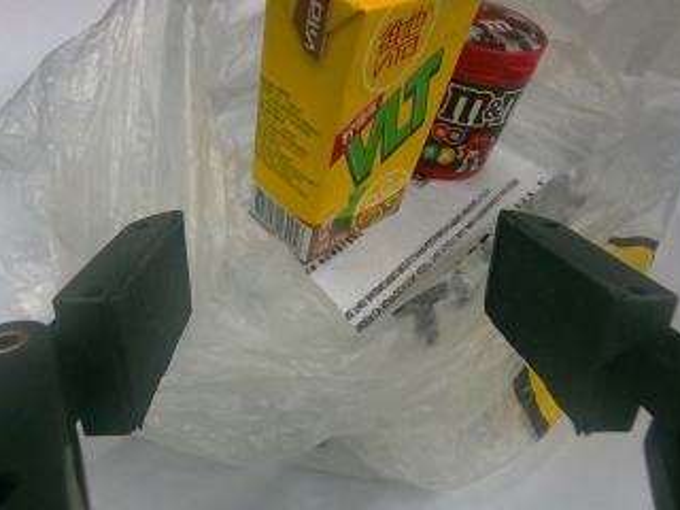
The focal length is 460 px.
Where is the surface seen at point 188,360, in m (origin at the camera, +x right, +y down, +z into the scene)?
(-0.039, 0.027, 0.115)

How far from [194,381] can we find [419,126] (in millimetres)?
135

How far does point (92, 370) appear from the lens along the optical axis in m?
0.070

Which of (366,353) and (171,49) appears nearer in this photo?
(366,353)

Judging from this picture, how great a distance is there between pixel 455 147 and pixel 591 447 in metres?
0.146

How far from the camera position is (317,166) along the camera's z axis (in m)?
0.164

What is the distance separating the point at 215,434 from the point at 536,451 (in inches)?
4.56

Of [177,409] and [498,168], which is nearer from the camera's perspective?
[177,409]

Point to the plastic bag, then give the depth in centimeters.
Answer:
(283,360), 11.8 centimeters

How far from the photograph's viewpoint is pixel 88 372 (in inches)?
2.77

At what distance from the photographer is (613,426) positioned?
0.261 feet

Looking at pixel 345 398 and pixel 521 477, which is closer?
pixel 345 398

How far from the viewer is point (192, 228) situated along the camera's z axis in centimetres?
14.5

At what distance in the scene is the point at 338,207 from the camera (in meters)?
0.186

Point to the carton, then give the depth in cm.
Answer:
(347,117), 15.1 cm

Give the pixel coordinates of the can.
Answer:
(483,90)

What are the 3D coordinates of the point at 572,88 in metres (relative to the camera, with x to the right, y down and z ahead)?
(0.138, -0.099, 0.283)

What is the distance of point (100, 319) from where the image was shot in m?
0.068

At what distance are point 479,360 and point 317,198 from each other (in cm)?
7.9

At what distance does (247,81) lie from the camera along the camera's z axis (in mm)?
273
